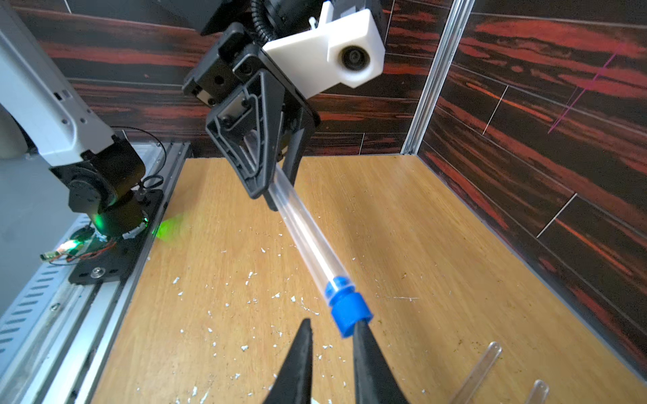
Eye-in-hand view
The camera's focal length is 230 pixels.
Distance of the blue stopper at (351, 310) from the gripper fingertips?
12 mm
